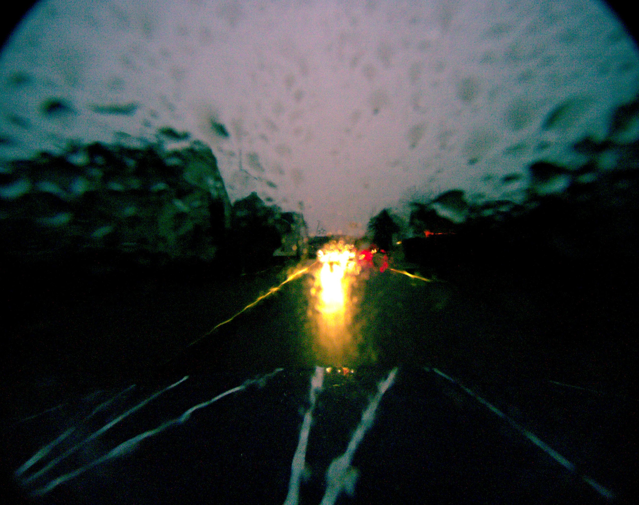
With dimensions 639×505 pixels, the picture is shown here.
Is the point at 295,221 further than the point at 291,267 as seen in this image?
Yes

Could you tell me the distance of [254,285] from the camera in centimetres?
1114

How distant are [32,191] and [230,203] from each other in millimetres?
11522

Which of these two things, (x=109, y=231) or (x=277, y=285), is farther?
(x=109, y=231)

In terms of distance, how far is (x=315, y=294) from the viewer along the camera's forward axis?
9.30 metres

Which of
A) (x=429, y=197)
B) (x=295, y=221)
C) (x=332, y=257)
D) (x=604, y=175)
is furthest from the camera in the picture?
(x=295, y=221)

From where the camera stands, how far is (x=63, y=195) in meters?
13.0

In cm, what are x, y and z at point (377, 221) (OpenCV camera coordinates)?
(1952, -1147, 7701)

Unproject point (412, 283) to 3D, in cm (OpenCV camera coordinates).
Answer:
(498, 153, 1224)

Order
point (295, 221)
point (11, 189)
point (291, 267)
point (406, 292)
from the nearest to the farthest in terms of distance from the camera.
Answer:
1. point (406, 292)
2. point (11, 189)
3. point (291, 267)
4. point (295, 221)

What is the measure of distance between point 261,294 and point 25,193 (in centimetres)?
1649

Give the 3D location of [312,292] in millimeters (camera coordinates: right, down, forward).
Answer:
(-361, 1606, 9601)

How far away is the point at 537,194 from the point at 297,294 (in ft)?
43.8

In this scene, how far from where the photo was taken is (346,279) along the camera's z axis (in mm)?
13693

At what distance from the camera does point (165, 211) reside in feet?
43.5

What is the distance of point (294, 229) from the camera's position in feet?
155

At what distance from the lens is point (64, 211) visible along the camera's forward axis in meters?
13.1

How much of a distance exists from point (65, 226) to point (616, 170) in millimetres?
28731

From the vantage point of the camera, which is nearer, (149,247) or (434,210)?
(149,247)

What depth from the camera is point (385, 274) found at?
56.0ft

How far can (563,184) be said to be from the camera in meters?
10.7

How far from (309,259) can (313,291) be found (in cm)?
2792

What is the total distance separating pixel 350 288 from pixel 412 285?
3.34 m
